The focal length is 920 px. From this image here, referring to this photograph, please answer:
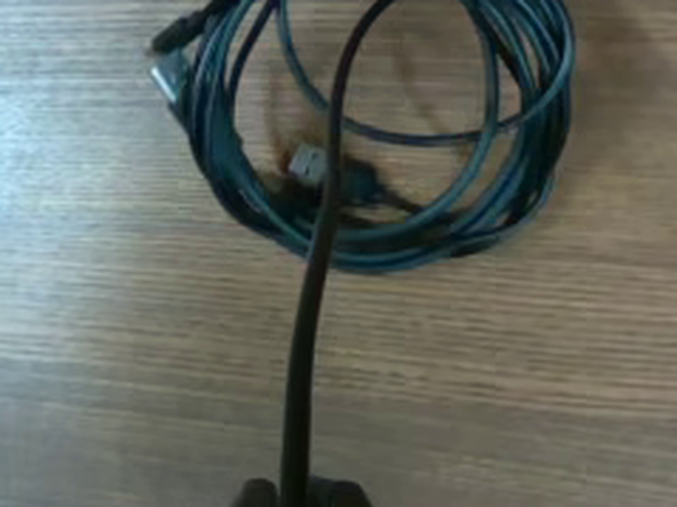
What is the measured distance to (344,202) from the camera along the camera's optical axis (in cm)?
32.6

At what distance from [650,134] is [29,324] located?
23.8 centimetres

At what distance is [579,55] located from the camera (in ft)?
1.034

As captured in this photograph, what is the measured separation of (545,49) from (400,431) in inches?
5.51

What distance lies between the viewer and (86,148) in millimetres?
347

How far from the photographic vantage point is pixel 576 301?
31.8cm

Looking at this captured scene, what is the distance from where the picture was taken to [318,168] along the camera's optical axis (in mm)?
325

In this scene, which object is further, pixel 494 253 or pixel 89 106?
pixel 89 106

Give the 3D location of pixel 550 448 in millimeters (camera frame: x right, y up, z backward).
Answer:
(72, -66, -320)

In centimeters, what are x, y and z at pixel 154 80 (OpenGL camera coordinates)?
(-6.9, 6.5, -33.9)

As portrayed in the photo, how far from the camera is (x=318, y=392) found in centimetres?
33.4

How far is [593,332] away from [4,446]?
224 mm

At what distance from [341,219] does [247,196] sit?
35 mm

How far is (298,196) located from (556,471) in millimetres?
130

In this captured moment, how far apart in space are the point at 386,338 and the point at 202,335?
6.8 cm

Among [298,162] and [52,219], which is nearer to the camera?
[298,162]

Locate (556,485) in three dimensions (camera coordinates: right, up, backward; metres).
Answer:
(0.074, -0.078, -0.320)

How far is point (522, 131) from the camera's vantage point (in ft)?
0.978

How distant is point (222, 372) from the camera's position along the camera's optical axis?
1.114ft

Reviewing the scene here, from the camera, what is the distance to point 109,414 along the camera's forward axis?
34.8cm

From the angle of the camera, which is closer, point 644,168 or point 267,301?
point 644,168
